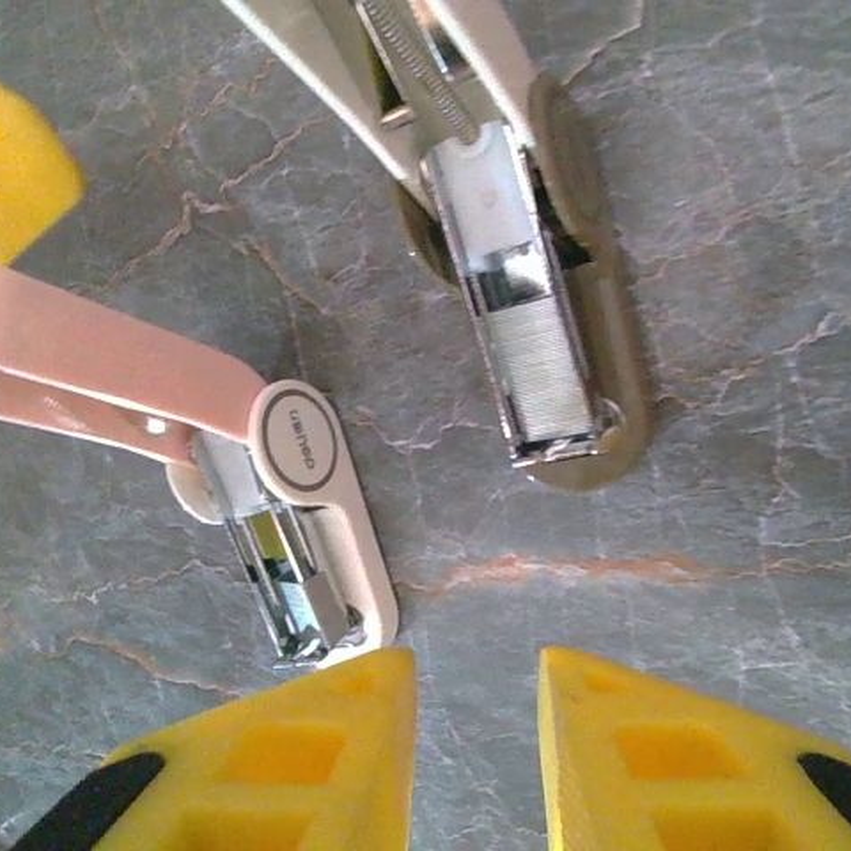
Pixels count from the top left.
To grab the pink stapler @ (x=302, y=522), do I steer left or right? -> Left
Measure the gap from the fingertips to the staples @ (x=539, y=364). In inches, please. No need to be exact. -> 2 inches
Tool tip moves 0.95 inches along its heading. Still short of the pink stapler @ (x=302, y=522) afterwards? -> Yep
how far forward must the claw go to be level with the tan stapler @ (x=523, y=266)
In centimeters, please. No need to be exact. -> 4 centimeters
